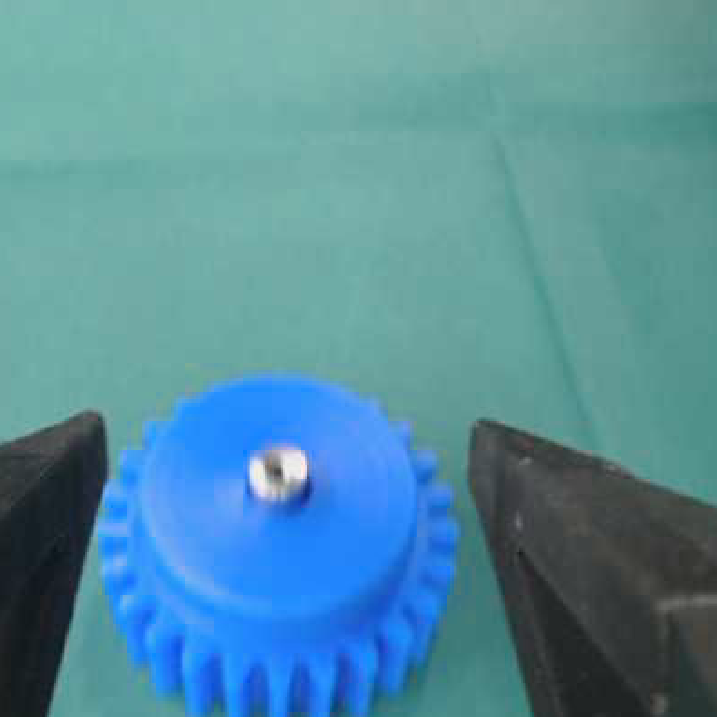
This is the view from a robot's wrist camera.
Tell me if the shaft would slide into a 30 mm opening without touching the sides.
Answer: Yep.
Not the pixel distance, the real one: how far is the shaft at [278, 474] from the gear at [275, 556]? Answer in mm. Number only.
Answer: 17
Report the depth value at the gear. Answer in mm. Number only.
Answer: 239
